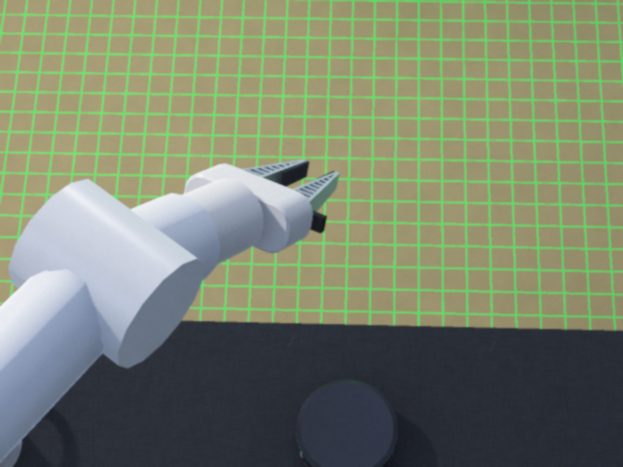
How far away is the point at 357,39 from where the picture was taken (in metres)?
2.22

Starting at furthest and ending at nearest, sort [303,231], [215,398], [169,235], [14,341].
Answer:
[215,398] → [303,231] → [169,235] → [14,341]

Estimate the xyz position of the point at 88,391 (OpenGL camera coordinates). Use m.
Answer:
(-0.194, -0.138, -1.123)

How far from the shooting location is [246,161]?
2.14 m

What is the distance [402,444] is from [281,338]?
0.14 meters

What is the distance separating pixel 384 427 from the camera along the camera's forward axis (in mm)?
1068

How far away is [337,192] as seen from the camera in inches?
83.24

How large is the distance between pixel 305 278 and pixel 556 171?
45.1cm

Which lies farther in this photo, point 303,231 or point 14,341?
point 303,231

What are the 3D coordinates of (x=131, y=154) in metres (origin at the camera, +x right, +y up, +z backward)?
(-0.299, 0.132, -2.151)

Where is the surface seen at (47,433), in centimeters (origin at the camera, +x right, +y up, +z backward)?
(-22.7, -17.2, -111.0)

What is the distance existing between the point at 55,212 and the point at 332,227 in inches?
55.40

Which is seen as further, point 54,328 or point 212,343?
point 212,343

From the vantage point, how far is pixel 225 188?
798 millimetres

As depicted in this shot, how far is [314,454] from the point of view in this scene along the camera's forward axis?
41.78 inches

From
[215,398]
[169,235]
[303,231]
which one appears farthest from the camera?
[215,398]

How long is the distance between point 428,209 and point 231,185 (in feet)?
4.32

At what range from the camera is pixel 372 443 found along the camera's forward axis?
3.490ft

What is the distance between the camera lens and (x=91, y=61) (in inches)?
87.42

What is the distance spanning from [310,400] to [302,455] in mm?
46

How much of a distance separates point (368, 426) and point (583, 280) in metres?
1.05

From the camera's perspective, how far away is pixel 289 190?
0.83 m
